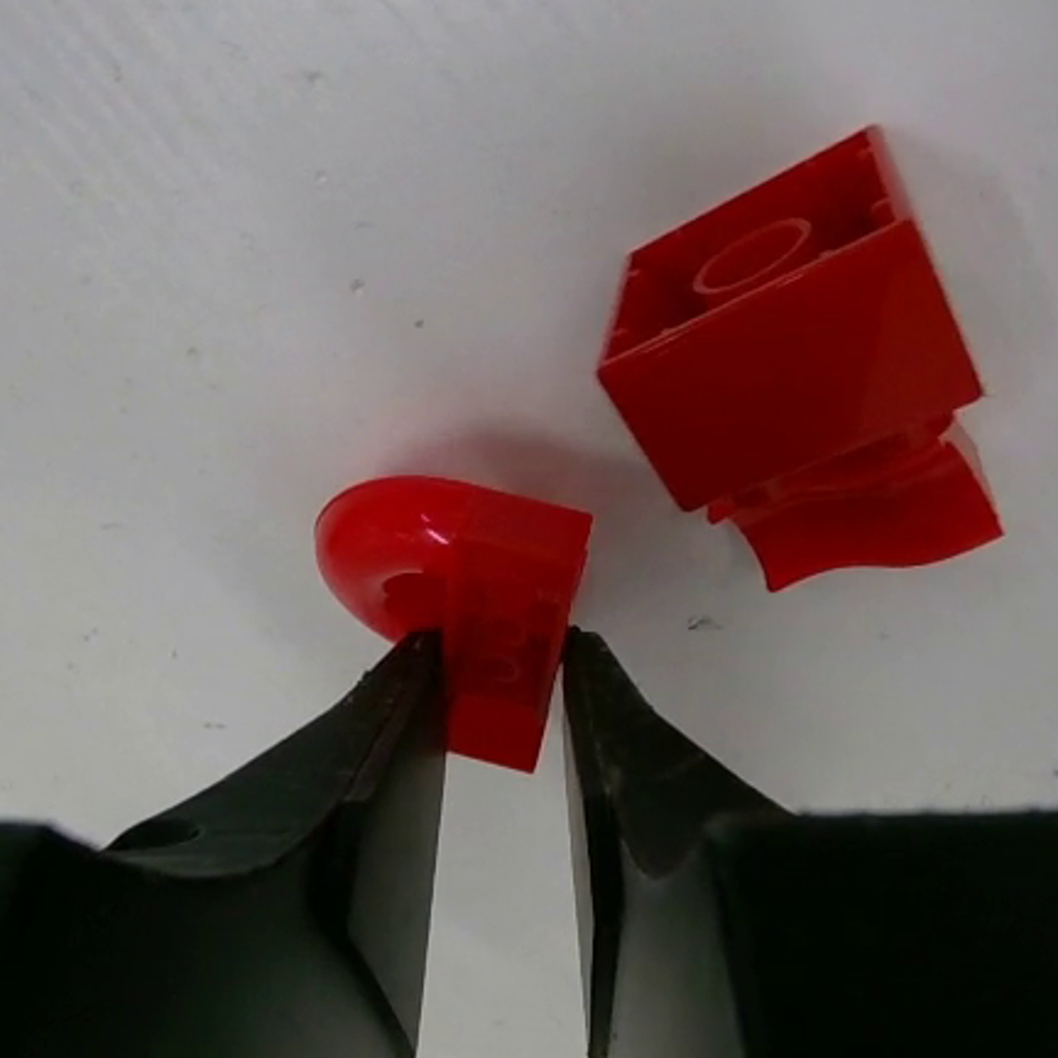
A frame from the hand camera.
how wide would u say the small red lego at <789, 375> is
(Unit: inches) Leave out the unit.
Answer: 1.2
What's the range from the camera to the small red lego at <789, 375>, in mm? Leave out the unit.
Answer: 88
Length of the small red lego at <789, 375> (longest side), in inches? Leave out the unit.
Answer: 1.8
